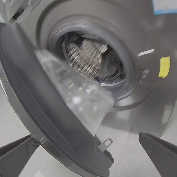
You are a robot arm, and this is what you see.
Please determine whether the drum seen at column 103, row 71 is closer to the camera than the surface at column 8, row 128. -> yep
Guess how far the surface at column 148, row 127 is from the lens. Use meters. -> The surface at column 148, row 127 sits about 0.428 meters away.
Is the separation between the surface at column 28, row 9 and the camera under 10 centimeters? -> nope
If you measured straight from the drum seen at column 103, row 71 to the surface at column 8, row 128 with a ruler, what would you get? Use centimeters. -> My estimate is 131.3 centimeters.
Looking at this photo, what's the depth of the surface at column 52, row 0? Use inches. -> 8.1 inches from the camera.
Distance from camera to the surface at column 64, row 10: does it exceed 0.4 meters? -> nope
